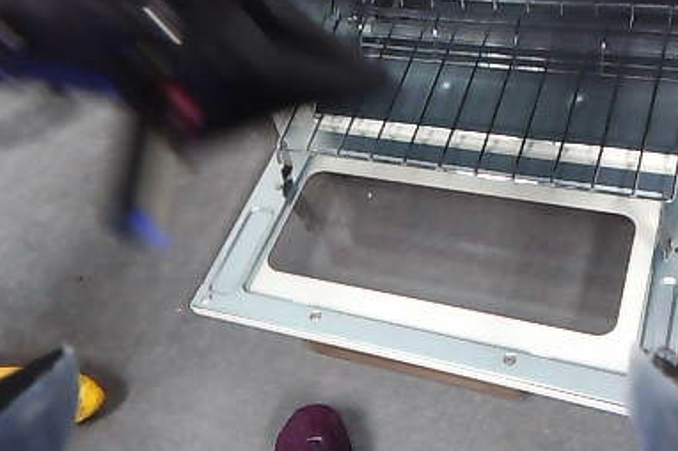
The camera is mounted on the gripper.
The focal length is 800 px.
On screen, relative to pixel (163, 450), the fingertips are higher.
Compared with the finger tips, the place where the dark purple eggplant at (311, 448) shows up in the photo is lower.
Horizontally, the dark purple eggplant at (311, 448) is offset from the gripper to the left.
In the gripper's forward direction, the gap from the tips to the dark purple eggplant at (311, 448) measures 25.3 cm.
